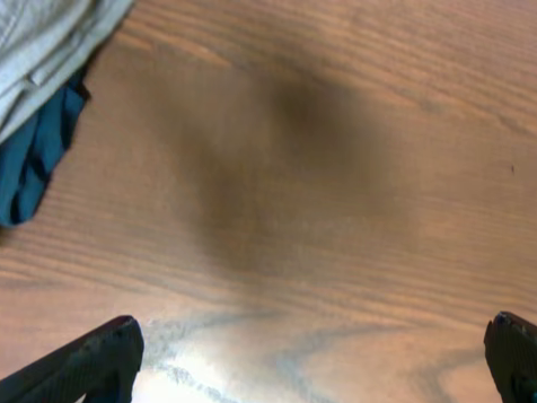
Q1. Estimate the straight-line distance from the gripper tips to the cloth at (20,164). Measure in mm.
A1. The cloth at (20,164) is 228 millimetres away.

